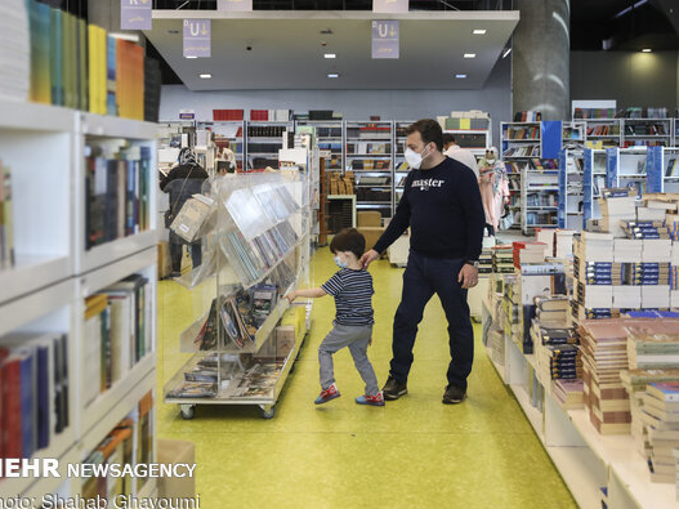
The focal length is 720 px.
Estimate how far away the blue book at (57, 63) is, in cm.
149.8
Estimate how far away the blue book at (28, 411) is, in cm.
137.4
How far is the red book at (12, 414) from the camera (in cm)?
132.4
